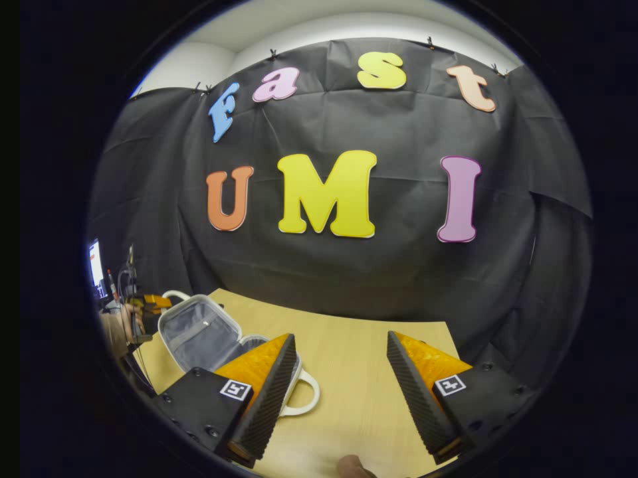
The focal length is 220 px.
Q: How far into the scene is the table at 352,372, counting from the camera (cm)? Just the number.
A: 50.7
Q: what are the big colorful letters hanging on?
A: they're on a black cloth backdrop.
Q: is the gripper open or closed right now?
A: open
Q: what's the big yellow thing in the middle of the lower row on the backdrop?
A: a letter m
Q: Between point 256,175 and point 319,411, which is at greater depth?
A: point 256,175
